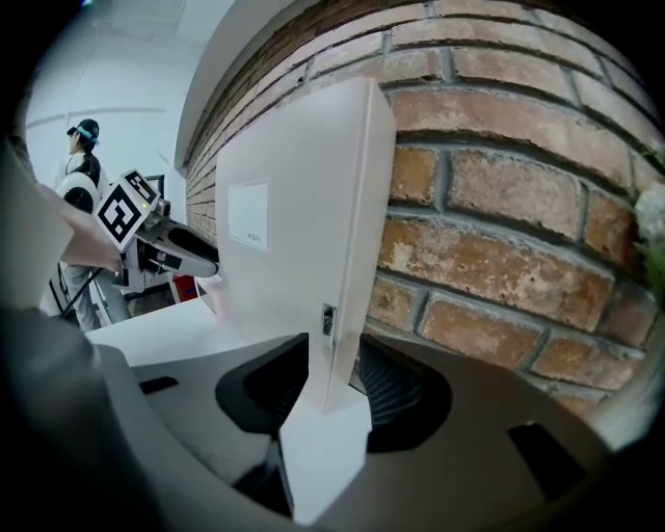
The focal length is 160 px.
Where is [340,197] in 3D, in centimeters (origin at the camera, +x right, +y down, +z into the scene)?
(0.4, -3.8, 9.1)

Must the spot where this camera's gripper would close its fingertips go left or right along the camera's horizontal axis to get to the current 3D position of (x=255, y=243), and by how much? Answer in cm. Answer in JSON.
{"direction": "left", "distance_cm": 6.5}

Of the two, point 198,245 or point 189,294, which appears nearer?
point 198,245

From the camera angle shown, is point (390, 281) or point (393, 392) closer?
point (393, 392)

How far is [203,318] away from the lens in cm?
28.5

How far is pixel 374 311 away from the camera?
0.520ft

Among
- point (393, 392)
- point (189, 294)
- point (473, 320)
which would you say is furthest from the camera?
point (189, 294)

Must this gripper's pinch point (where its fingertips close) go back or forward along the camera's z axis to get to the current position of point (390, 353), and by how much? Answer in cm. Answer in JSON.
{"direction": "back", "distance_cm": 3.9}

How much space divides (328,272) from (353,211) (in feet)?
0.138

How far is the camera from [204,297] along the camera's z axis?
314 millimetres

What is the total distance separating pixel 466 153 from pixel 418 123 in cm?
4.7

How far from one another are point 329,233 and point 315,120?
3.23 inches

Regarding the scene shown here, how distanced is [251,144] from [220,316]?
1.067ft

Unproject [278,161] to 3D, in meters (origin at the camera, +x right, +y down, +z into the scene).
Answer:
(-0.043, -0.078, 0.108)

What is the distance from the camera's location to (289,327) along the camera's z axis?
13.1cm

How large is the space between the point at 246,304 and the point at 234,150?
175 millimetres

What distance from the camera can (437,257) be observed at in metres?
0.114

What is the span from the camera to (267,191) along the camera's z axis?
11.8 cm

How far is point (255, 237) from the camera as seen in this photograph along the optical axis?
134mm

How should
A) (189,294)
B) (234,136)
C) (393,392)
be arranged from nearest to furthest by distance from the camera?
(393,392)
(234,136)
(189,294)

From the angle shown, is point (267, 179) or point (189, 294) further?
point (189, 294)

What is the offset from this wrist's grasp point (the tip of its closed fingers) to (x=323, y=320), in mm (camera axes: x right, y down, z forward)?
(-1, -9, 5)

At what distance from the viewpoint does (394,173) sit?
12.1 centimetres

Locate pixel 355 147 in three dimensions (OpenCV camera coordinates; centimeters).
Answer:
(1.2, -6.5, 7.8)

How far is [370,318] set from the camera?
163 mm

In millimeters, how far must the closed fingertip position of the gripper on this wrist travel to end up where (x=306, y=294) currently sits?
32

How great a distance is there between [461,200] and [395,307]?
0.109 metres
